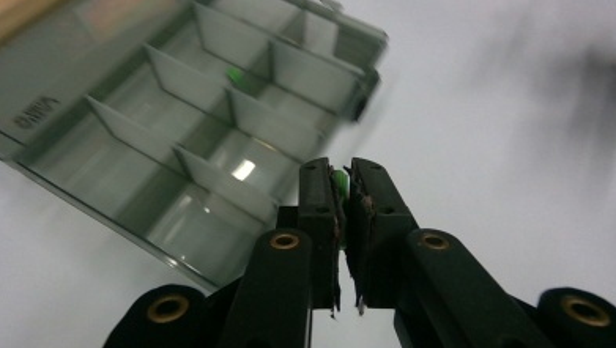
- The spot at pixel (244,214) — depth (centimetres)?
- 21.0 cm
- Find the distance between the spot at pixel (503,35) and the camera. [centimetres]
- 30.9 cm
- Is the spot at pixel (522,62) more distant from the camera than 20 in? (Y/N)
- N
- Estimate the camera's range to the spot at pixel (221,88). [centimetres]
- 20.5 cm
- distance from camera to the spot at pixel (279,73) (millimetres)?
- 244 mm
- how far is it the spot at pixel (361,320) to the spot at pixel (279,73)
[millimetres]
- 170 mm
